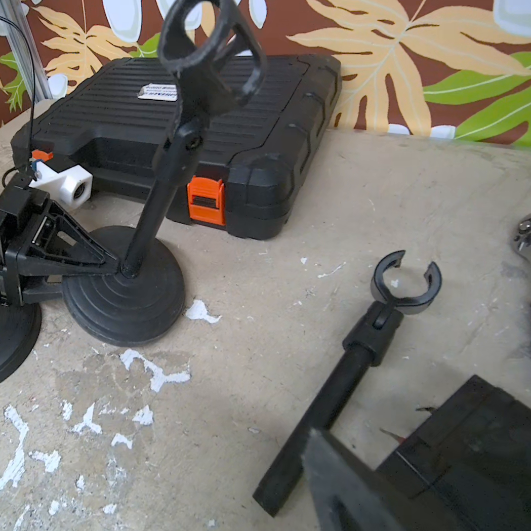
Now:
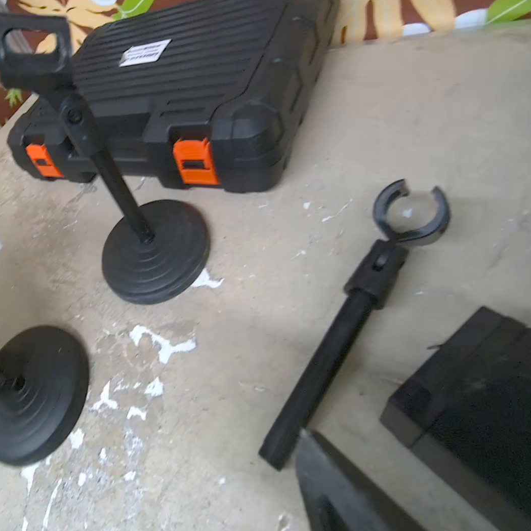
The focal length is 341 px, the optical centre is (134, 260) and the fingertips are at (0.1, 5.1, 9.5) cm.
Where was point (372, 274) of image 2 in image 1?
[372, 331]
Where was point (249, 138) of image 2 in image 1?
[264, 187]
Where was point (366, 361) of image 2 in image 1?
[358, 416]
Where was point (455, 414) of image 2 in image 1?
[456, 472]
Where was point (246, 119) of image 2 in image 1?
[263, 169]
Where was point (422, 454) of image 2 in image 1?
[424, 508]
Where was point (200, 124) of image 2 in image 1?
[218, 165]
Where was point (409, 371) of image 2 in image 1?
[401, 429]
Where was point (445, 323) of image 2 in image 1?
[429, 388]
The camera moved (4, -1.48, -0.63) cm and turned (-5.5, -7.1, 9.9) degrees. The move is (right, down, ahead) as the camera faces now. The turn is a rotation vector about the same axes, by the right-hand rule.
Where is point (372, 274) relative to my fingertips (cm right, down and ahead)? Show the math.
In image 1: (372, 331)
Lens distortion: small
Corrected for the turn = (372, 331) rotated by (5.5, 7.1, -9.9) degrees = (445, 254)
Shift in x = 445 − 372 = 73 px
Pixels from centre = 445 − 134 = 311 px
Depth = (focal length × move right − pixels from centre × move ahead) / shift = (341 × 4 − 311 × (-0.63)) / 73 = (1364 − (-195.93)) / 73 = 1559.93 / 73 = 21.4 cm
Right of the camera = (x − centre x) × depth / focal length = (372 − 134) × 21.4 / 341 = 14.9 cm
Down from the camera = (y − centre y) × depth / focal length = (274 − 260) × 21.4 / 341 = 0.9 cm
Offset = (right, down, depth) − fingertips = (14.9, 0.9, 21.4) − (0.1, 5.1, 9.5) = (14.8, -4.2, 11.9) cm
If I closed now, would that point be between the fingertips? no
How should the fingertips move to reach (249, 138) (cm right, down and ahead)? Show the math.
In image 1: (264, 187)
Lens distortion: small
Corrected for the turn = (264, 187) rotated by (5.5, 7.1, -9.9) degrees = (301, 120)
Shift in x = 301 − 249 = 52 px
Pixels from centre = 301 − 134 = 167 px
Depth = (focal length × move right − pixels from centre × move ahead) / shift = (341 × 4 − 167 × (-0.63)) / 52 = (1364 − (-105.21)) / 52 = 1469.21 / 52 = 28.3 cm
Right of the camera ≈ 9.5 cm
Down from the camera ≈ -9.4 cm
Offset = (right, down, depth) − fingertips = (9.5, -9.4, 28.3) − (0.1, 5.1, 9.5) = (9.4, -14.5, 18.8) cm
If I closed now, would that point be between the fingertips? no
